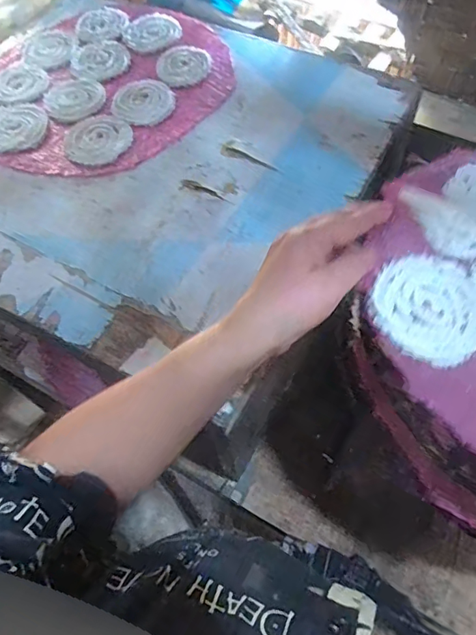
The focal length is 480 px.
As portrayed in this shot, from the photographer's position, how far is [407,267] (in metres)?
0.329

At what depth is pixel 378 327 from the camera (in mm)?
310

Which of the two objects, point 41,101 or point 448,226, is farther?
point 41,101

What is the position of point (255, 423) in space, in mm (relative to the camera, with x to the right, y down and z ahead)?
(24, 141, 643)

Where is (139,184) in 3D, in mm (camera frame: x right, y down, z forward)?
(-117, -158, 570)

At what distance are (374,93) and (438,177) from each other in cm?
23.5

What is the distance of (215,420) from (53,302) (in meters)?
0.208

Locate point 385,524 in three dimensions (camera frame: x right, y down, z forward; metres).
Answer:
(0.179, 0.251, 0.586)

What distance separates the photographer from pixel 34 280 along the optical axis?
0.501m

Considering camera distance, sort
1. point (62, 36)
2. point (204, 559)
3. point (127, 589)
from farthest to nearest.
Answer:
1. point (62, 36)
2. point (204, 559)
3. point (127, 589)

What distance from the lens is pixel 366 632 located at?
0.290 metres

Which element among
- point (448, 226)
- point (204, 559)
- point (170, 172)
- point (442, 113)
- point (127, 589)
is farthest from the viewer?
point (442, 113)

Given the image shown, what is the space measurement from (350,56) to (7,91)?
0.612 m

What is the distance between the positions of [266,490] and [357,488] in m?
0.115

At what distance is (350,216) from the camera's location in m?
0.334

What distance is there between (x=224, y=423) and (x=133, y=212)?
0.874 feet

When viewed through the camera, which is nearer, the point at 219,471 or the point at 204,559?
the point at 204,559

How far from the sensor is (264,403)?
2.123ft

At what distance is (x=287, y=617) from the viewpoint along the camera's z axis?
0.286m

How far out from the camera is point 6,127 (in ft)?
1.995

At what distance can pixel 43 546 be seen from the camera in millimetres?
279

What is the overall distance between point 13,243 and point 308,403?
409 millimetres

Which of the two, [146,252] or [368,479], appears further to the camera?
[368,479]
